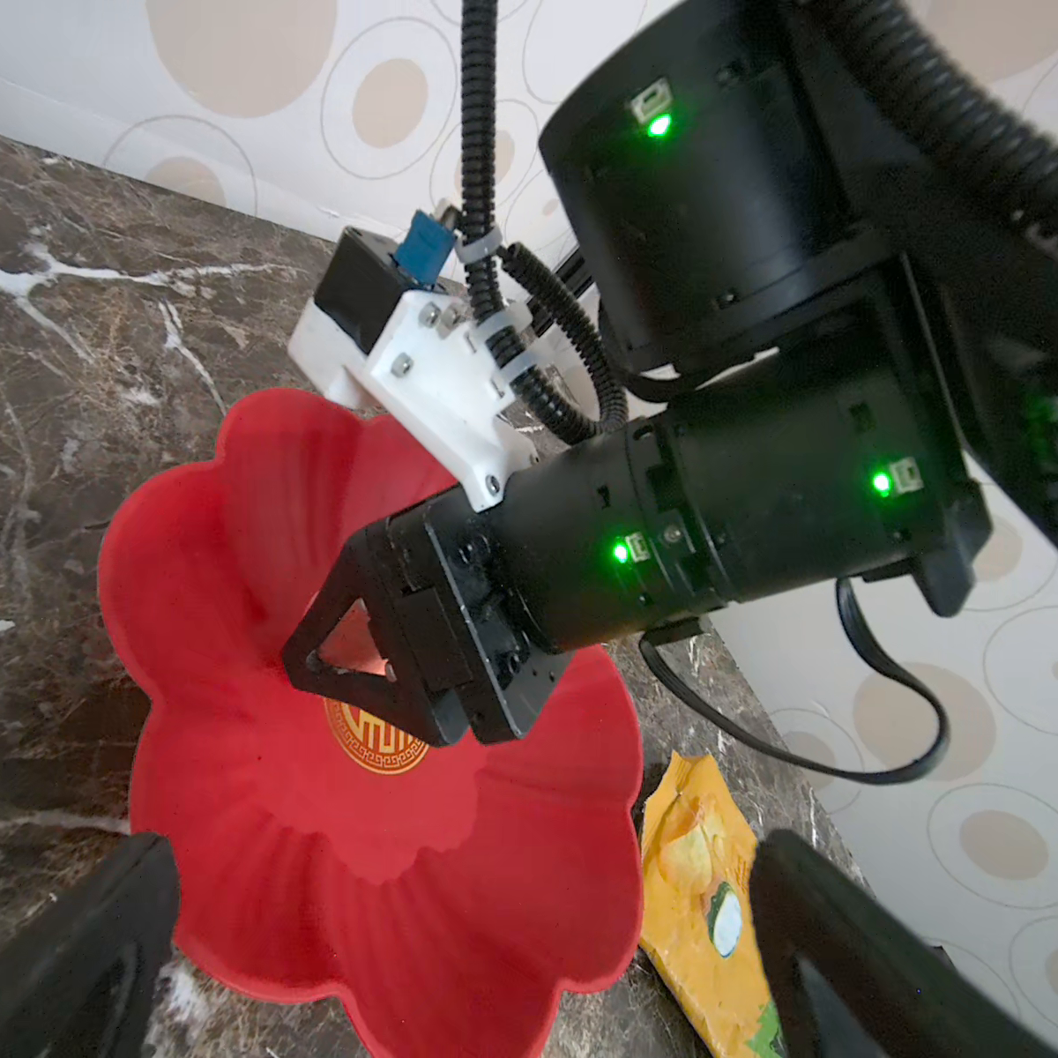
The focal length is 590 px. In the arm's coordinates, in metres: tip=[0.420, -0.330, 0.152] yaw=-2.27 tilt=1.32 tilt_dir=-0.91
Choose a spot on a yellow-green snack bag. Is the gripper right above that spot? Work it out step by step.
Yellow-green snack bag: at (692, 880)
Where the gripper would land: (229, 960)
Offset right in the image ≈ 0.263 m
Offset up in the image ≈ 0.067 m
Image right, in the arm's axes = (cos(yaw), sin(yaw)) = (cos(-2.27), sin(-2.27)) = (-0.644, -0.765)
Image up, in the arm's axes = (-sin(yaw), cos(yaw)) = (0.765, -0.644)
Move = offset right · image right + offset up · image up = 0.263 · (-0.644, -0.765) + 0.067 · (0.765, -0.644) = (-0.118, -0.244) m
Goal = tip + move = (0.420, -0.330) + (-0.118, -0.244) = (0.302, -0.574) m
Length of the move = √((-0.118)² + (-0.244)²) = 0.271 m
Lined up (within 0.02 m)? 0.271 ≥ 0.02, so no
